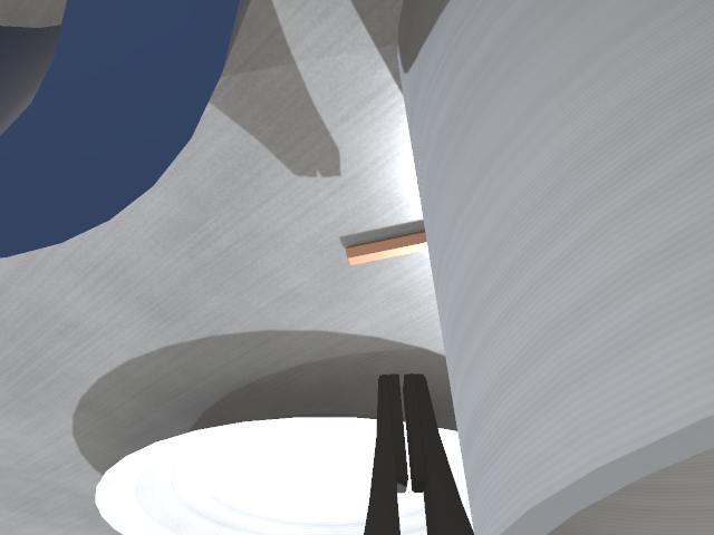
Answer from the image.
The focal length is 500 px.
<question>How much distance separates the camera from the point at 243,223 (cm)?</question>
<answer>Its depth is about 13.0 centimetres.</answer>
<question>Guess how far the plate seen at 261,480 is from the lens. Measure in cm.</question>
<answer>Somewhere near 24.4 centimetres.</answer>
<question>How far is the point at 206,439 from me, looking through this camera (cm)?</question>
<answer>Somewhere near 19.1 centimetres.</answer>
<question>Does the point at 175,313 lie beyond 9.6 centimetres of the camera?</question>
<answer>yes</answer>
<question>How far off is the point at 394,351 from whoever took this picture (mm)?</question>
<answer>I'd estimate 173 millimetres.</answer>
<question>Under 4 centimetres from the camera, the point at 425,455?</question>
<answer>no</answer>
